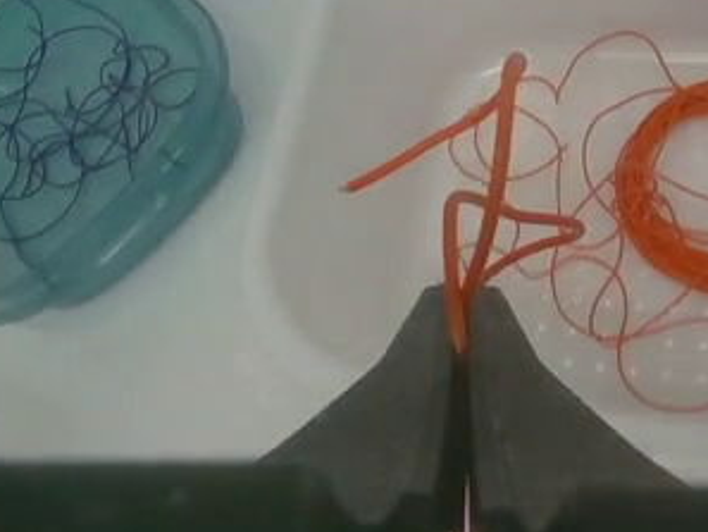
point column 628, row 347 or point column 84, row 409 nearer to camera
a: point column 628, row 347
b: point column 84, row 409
a: point column 628, row 347
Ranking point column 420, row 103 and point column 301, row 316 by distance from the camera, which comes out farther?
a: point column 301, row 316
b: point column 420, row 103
b: point column 420, row 103
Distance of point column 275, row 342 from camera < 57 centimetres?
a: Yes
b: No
a: Yes
